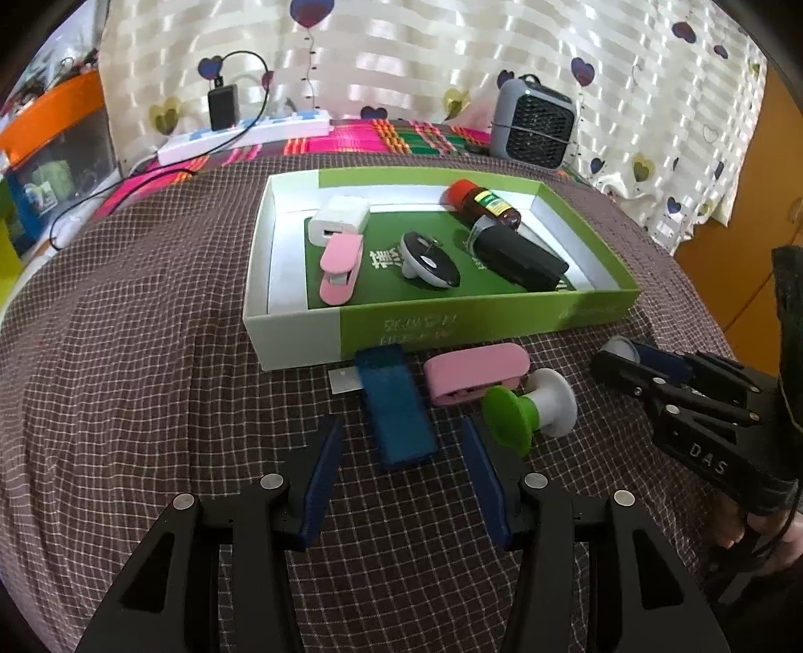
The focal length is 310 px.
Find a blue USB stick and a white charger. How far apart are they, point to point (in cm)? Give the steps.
Blue USB stick: at (397, 407), depth ≈ 12.2 cm
White charger: at (339, 223), depth ≈ 17.8 cm
Difference in the image plane ≈ 10.5 cm
Depth difference = 17.8 - 12.2 = 5.6 cm
Distance = √(difference in the image plane² + depth difference²) = √(10.5² + 5.6²) = 11.9 cm
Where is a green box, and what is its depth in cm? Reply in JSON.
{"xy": [452, 326], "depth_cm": 14.0}
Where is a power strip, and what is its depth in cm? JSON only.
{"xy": [251, 135], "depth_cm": 31.2}
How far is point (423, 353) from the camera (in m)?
0.15
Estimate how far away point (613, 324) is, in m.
0.19
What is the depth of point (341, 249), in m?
0.16
